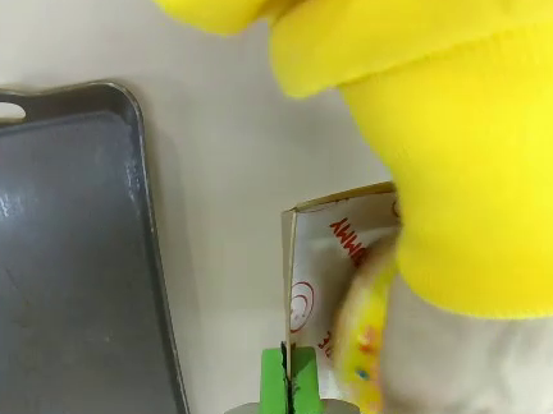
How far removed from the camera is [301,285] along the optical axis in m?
0.148

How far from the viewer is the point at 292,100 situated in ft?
1.085

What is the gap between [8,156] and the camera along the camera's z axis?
1.094 feet

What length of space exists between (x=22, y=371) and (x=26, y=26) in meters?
0.307

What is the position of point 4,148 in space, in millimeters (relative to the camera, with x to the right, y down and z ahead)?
(-222, -50, 332)

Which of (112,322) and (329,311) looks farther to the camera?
(112,322)

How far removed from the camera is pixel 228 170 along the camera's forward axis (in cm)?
34.0

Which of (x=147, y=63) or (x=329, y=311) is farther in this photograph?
(x=147, y=63)

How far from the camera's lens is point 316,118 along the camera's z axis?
1.094ft

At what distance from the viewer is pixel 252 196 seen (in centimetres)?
34.4

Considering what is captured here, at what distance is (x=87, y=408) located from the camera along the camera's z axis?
0.379 m

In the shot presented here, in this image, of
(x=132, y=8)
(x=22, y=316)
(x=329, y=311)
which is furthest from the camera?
(x=22, y=316)

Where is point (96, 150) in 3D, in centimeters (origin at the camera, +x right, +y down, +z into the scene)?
(-13.7, -4.4, 33.4)

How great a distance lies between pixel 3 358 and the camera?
0.370 metres

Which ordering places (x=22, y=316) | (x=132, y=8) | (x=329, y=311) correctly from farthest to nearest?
1. (x=22, y=316)
2. (x=132, y=8)
3. (x=329, y=311)

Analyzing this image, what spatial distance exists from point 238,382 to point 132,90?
25.4 centimetres

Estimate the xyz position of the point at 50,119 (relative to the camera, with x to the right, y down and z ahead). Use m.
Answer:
(-0.175, -0.070, 0.327)

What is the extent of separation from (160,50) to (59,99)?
0.083m

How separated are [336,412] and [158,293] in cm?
26.9

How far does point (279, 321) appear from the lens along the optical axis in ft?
1.199

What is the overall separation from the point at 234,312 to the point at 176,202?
0.099 m

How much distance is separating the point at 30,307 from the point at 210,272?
0.550ft

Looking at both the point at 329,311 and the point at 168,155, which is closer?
the point at 329,311
